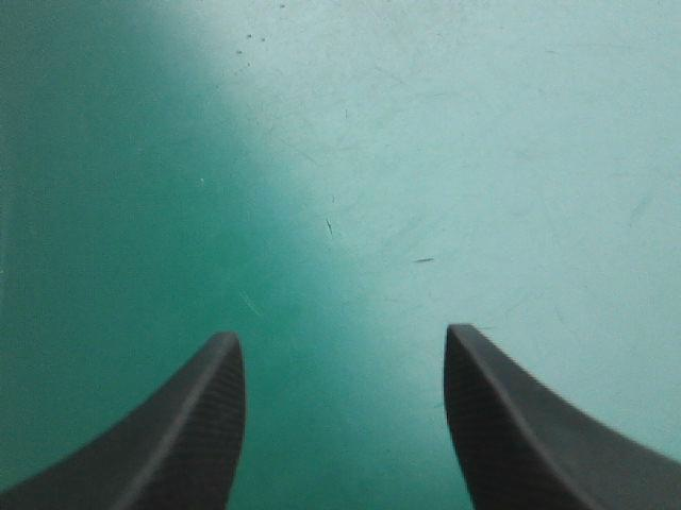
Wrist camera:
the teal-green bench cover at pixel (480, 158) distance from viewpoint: 25.8 cm
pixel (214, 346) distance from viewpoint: 10.7 cm
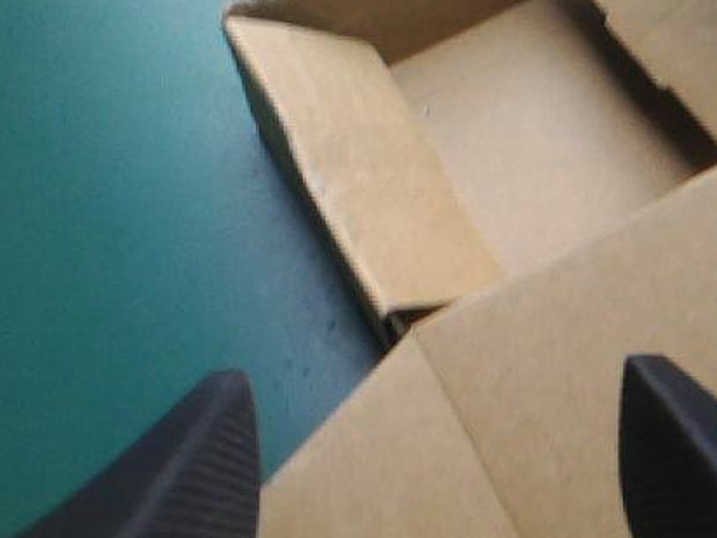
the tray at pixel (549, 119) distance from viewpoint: 49.9 cm
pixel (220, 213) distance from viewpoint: 48.8 cm
